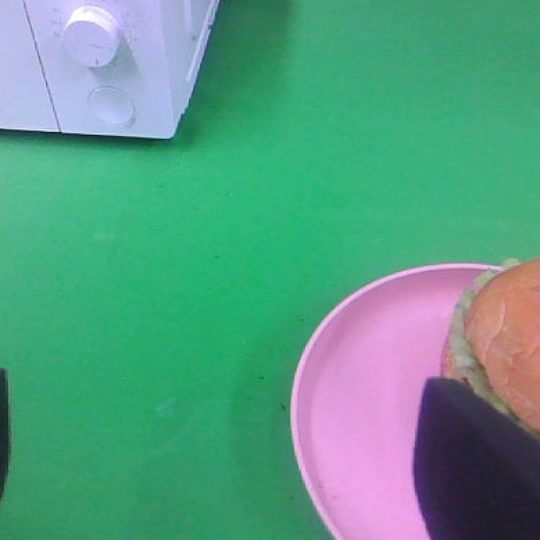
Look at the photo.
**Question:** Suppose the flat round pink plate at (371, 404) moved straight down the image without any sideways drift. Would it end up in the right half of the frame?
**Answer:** yes

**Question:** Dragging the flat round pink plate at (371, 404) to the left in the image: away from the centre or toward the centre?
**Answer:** toward the centre

